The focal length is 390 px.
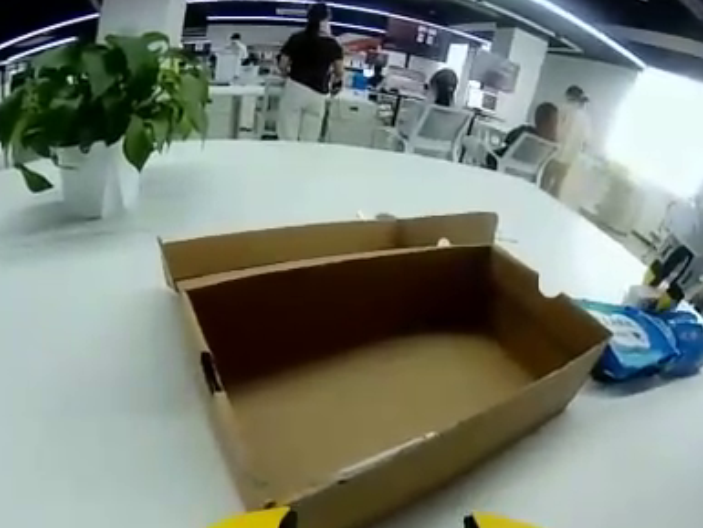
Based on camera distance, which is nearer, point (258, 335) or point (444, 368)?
point (258, 335)

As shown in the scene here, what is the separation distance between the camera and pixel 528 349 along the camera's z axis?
0.337 metres

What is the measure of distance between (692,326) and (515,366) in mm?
322

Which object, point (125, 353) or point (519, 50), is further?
point (519, 50)

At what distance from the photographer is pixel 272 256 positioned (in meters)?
0.428

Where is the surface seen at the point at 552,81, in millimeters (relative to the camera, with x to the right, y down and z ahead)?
(2789, -2811, 4629)

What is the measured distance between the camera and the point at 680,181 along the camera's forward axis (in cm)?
313.9

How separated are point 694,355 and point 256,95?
10.607ft

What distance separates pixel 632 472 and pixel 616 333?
16.9cm

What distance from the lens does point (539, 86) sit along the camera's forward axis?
4864 millimetres

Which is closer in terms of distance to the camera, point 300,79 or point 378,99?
point 300,79

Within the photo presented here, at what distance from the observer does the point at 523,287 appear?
337 mm

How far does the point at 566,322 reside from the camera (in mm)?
302

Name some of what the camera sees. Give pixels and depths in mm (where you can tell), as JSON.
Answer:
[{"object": "potted plant", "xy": [104, 108], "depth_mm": 407}, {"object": "open cardboard shoe box", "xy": [382, 364], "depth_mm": 317}, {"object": "white table", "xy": [0, 410]}]

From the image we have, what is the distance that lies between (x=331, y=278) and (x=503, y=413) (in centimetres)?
15.7

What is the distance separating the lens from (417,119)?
2497 millimetres

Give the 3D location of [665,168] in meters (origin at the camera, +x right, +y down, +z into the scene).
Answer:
(3.547, -1.322, 3.293)

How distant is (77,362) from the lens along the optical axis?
0.265 meters
